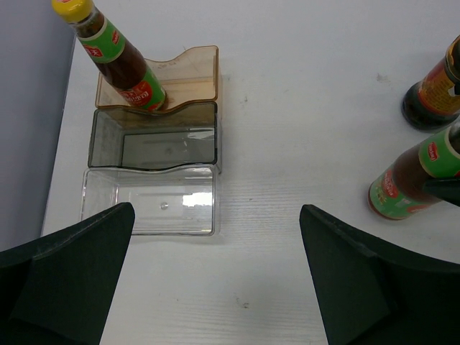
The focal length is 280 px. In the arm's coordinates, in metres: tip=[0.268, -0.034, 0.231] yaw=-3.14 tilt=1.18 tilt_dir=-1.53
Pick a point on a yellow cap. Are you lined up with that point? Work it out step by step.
Yellow cap: at (74, 11)
Where the gripper would land if lowered straight down: (239, 239)
Offset right in the picture ≈ -0.130 m
Offset up in the picture ≈ 0.177 m
Picture right, in the arm's axes = (cos(yaw), sin(yaw)) = (cos(-3.14), sin(-3.14)) = (-1.000, -0.002)
Picture up, in the arm's axes = (-sin(yaw), cos(yaw)) = (0.002, -1.000)
Move = offset right × picture right + offset up × picture up = -0.130 × (-1.000, -0.002) + 0.177 × (0.002, -1.000) = (0.130, -0.177) m
Goal = tip + move = (0.268, -0.034) + (0.130, -0.177) = (0.398, -0.211) m
Length of the move = √(0.130² + (-0.177)²) = 0.220 m
Lined up (within 0.02 m)? 0.220 ≥ 0.02, so no
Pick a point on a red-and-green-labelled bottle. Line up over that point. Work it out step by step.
Red-and-green-labelled bottle: at (120, 62)
Where the gripper would land if lowered straight down: (239, 239)
Offset right in the picture ≈ -0.120 m
Offset up in the picture ≈ 0.176 m
Picture right, in the arm's axes = (cos(yaw), sin(yaw)) = (cos(-3.14), sin(-3.14)) = (-1.000, -0.002)
Picture up, in the arm's axes = (-sin(yaw), cos(yaw)) = (0.002, -1.000)
Move = offset right × picture right + offset up × picture up = -0.120 × (-1.000, -0.002) + 0.176 × (0.002, -1.000) = (0.120, -0.176) m
Goal = tip + move = (0.268, -0.034) + (0.120, -0.176) = (0.388, -0.210) m
Length of the move = √(0.120² + (-0.176)²) = 0.213 m
Lined up before the move (within 0.02 m)? 0.213 ≥ 0.02, so no
